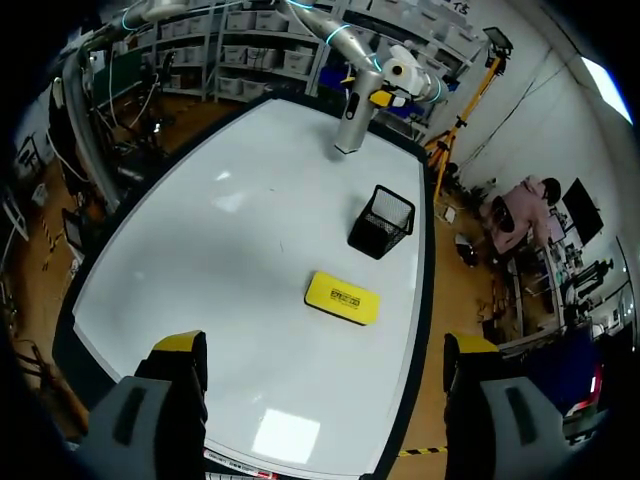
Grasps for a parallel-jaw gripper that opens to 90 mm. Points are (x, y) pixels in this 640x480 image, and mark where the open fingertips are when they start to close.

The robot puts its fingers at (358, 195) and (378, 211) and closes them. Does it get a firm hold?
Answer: Yes

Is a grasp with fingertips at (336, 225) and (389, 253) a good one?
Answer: No

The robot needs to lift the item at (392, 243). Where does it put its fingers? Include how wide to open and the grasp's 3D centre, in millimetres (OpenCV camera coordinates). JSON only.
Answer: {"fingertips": [[359, 210], [404, 240]], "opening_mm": 90, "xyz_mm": [93, -32, 334]}

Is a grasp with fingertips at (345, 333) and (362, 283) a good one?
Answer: Yes

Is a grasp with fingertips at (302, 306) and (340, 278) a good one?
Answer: Yes

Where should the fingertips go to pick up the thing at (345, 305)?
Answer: [[329, 273], [345, 327]]

